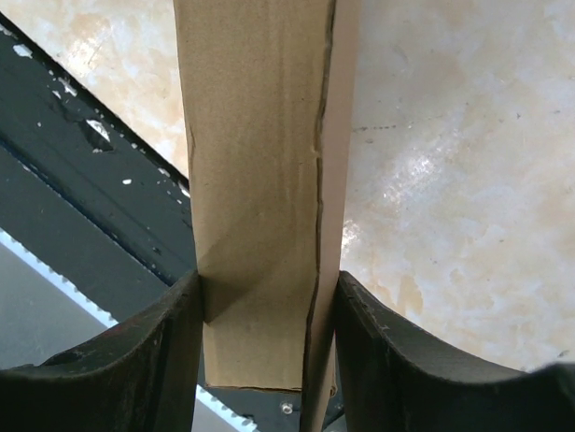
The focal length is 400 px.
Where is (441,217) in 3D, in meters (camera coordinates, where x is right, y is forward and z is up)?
(0.091, 0.240, -0.001)

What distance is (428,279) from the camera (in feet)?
0.83

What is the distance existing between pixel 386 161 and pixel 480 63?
0.223 ft

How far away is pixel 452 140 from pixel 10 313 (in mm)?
334

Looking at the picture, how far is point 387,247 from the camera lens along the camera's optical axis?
9.85 inches

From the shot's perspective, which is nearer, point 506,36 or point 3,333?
point 506,36

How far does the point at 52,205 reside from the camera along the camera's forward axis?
0.868 ft

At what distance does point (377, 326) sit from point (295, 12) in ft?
0.27

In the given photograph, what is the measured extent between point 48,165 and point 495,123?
0.27 metres

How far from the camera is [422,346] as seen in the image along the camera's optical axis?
0.08 meters

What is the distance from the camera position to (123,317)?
0.29 meters

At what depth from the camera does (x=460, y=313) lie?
10.22 inches

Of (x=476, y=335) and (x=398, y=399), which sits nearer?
(x=398, y=399)

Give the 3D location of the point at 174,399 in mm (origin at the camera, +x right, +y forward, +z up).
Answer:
(-26, 90, -41)

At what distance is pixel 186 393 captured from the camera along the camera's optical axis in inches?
4.05

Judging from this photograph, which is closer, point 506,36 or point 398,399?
point 398,399

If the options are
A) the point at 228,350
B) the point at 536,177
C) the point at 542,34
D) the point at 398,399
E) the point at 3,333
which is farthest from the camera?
the point at 3,333

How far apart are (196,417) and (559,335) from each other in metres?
0.27

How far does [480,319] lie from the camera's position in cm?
25.9

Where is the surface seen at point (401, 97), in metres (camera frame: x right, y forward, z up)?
(0.062, 0.220, 0.064)

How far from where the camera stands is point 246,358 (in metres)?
0.14

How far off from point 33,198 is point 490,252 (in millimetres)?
294

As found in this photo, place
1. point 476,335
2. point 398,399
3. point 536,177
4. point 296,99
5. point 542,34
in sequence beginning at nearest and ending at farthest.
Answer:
point 398,399
point 296,99
point 542,34
point 536,177
point 476,335
